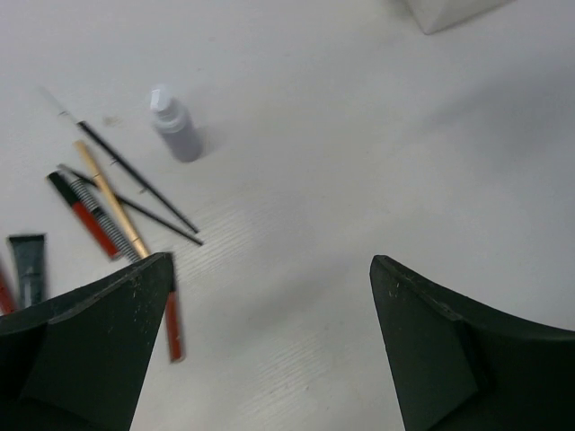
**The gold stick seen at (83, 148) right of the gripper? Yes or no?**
No.

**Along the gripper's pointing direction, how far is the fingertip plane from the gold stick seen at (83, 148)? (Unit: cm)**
19.1

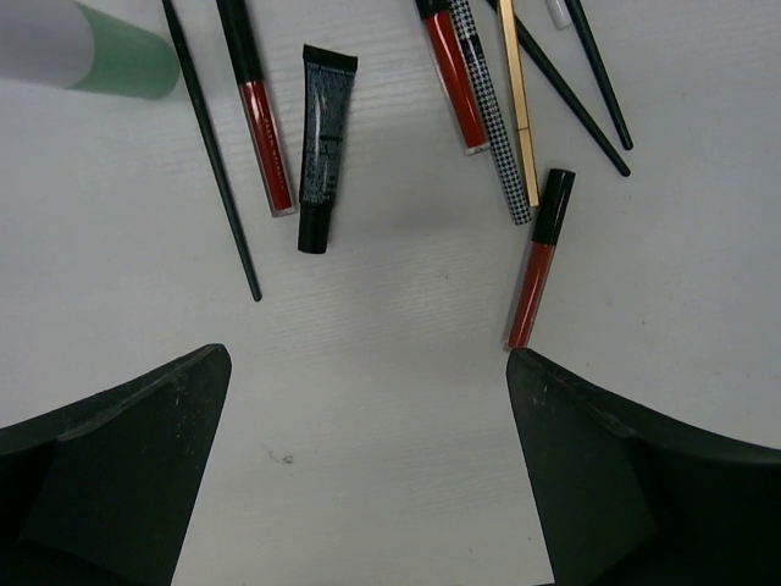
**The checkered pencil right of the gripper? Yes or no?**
Yes.

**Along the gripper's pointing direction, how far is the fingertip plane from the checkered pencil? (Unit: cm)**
12.6

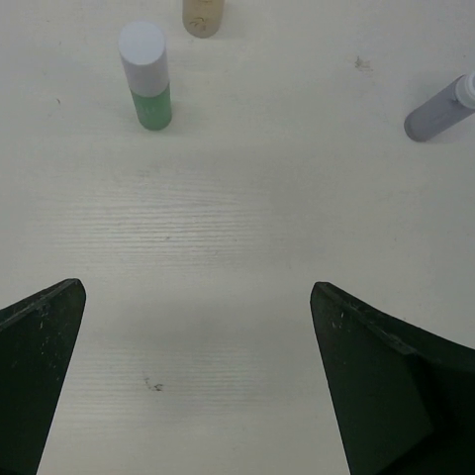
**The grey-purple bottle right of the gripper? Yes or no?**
Yes.

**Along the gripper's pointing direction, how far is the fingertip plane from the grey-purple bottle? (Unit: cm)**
19.0

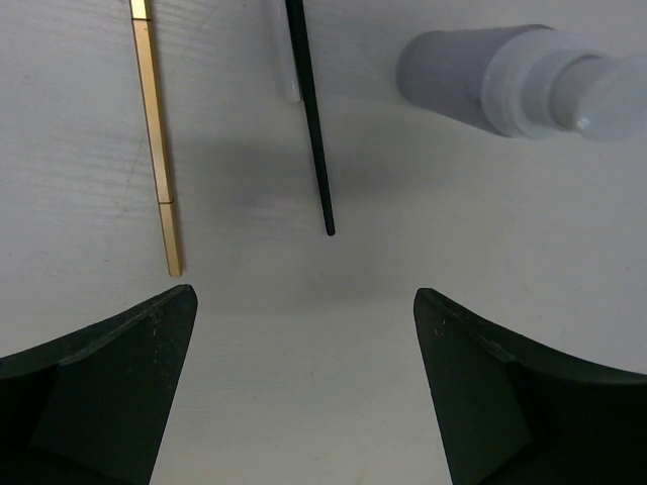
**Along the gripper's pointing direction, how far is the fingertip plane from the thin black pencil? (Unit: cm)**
7.3

